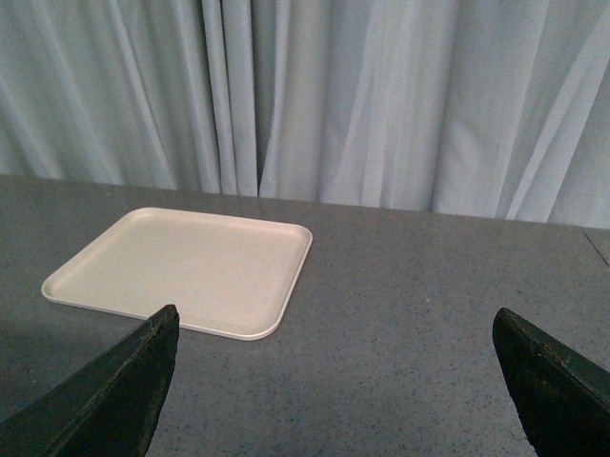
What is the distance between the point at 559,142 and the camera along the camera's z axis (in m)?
0.513

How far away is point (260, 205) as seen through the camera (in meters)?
0.674

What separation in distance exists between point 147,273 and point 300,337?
0.235 m

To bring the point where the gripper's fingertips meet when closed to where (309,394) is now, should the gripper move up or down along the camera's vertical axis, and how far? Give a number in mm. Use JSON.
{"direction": "down", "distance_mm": 128}

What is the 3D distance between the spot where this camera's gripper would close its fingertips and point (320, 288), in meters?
0.383

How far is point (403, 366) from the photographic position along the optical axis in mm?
379

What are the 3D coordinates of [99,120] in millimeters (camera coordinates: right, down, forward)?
(-374, -205, 685)

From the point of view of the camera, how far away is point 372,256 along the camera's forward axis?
53.7 centimetres

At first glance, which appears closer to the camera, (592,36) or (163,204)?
(592,36)

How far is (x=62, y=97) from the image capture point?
671 mm

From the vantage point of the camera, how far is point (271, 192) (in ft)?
2.274

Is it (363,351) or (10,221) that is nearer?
(363,351)

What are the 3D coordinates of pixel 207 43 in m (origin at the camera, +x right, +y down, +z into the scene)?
(-0.145, -0.280, 0.556)

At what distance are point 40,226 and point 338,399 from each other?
1.842 feet

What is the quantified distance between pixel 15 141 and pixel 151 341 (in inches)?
35.68

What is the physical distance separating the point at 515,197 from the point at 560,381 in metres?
0.581

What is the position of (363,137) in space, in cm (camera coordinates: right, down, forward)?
(8.9, -14.6, 58.1)

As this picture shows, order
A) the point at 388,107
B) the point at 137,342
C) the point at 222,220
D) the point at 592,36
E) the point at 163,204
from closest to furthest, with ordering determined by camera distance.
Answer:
the point at 137,342, the point at 592,36, the point at 388,107, the point at 222,220, the point at 163,204

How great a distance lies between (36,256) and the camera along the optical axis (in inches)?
21.34

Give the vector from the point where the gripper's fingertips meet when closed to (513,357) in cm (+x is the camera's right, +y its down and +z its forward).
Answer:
(4.2, 0.7, -1.0)

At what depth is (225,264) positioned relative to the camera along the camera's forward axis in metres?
0.523

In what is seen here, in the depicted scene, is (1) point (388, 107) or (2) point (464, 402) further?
(1) point (388, 107)

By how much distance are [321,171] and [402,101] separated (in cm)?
17.5

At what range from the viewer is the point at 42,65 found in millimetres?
652

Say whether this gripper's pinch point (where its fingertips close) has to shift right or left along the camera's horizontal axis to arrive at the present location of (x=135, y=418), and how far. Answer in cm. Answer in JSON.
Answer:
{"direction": "left", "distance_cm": 4.3}

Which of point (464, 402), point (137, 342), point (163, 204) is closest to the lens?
point (137, 342)

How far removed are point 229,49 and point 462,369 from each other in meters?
0.521
